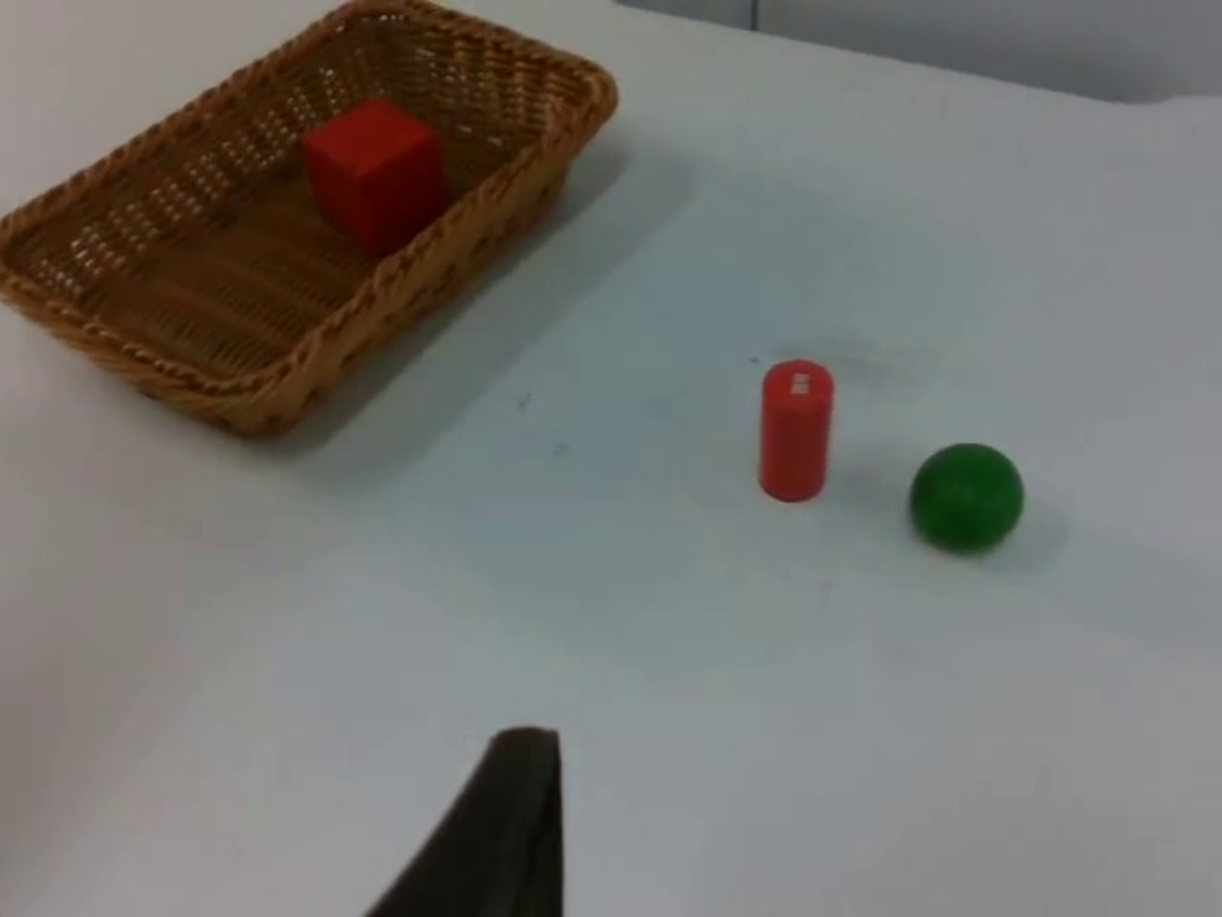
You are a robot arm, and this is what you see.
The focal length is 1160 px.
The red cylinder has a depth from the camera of 46 centimeters.
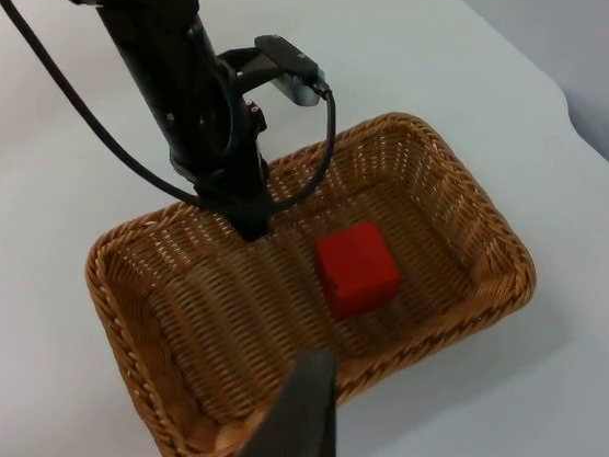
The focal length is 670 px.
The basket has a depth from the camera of 51 centimeters.
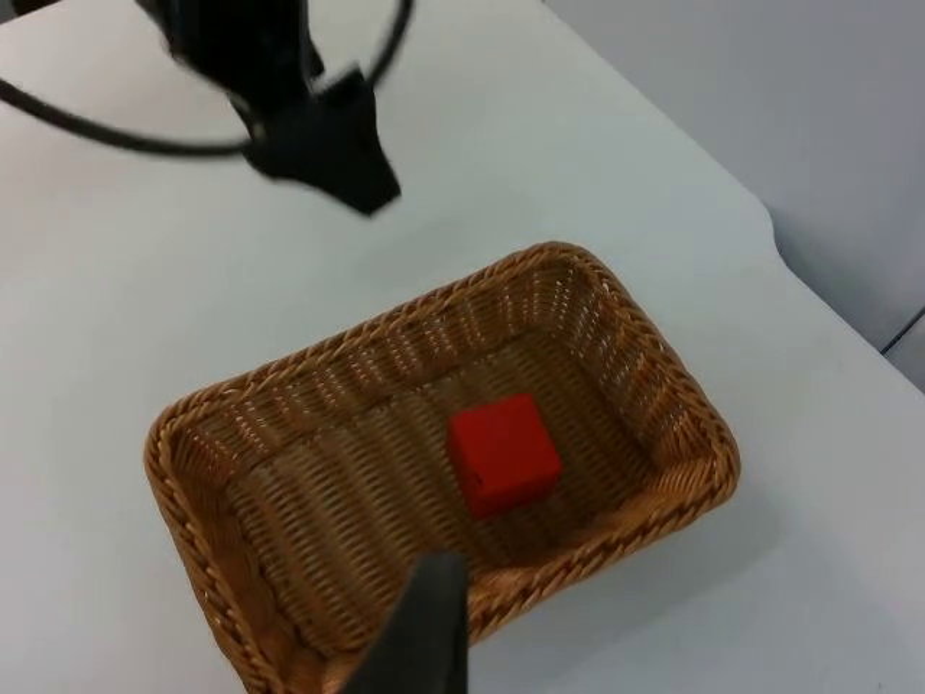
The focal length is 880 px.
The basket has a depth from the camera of 52 centimeters.
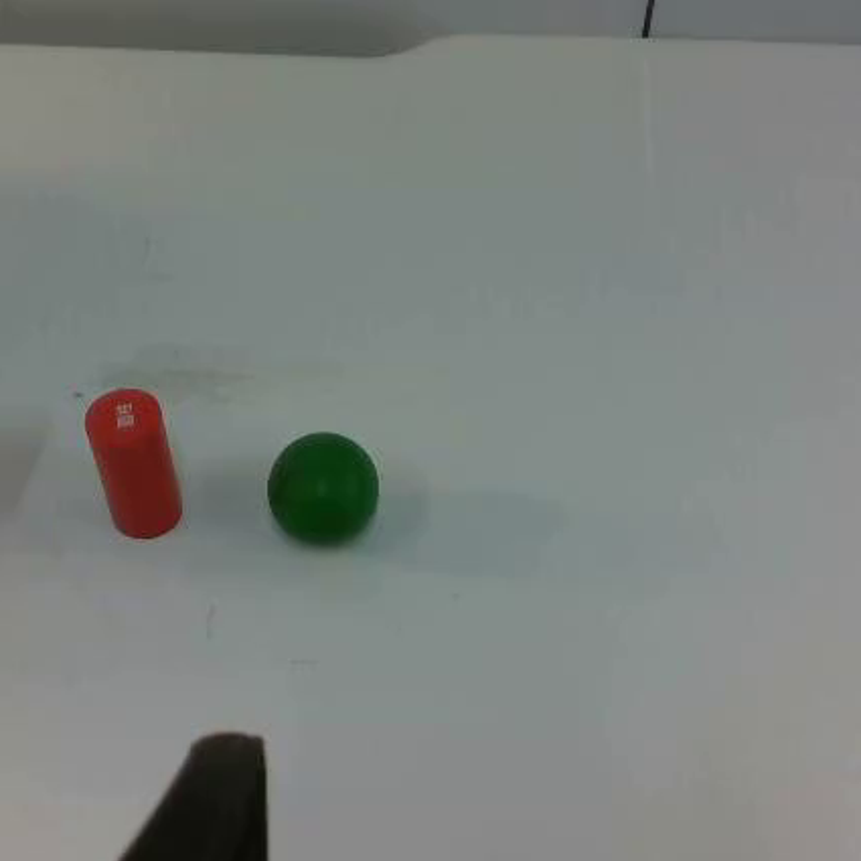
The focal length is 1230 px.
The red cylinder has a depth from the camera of 45 centimeters.
